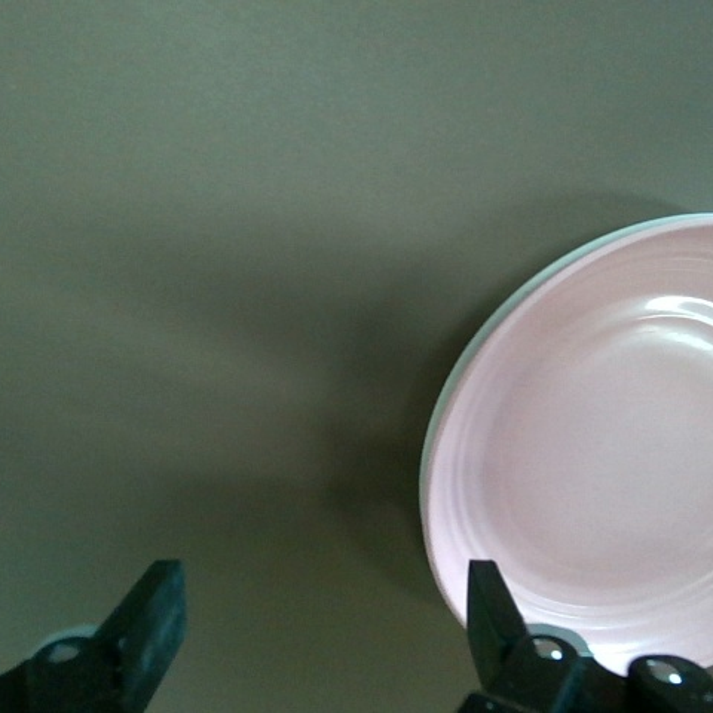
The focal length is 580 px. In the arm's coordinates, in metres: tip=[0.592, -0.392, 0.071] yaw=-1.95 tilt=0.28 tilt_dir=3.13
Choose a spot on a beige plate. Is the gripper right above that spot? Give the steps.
Beige plate: at (453, 394)
Where the gripper would land: (316, 453)
Offset right in the image ~ 0.051 m
Offset up in the image ~ 0.030 m
Image right, in the arm's axes = (cos(yaw), sin(yaw)) = (cos(-1.95), sin(-1.95)) = (-0.370, -0.929)
Image up, in the arm's axes = (-sin(yaw), cos(yaw)) = (0.929, -0.370)
Move = offset right * image right + offset up * image up = 0.051 * (-0.370, -0.929) + 0.030 * (0.929, -0.370) = (0.009, -0.058) m
Goal = tip + move = (0.592, -0.392) + (0.009, -0.058) = (0.601, -0.450) m
Distance to move = sqrt(0.009**2 + (-0.058)**2) = 0.059 m
Lined up (within 0.02 m)? 0.059 >= 0.02, so no
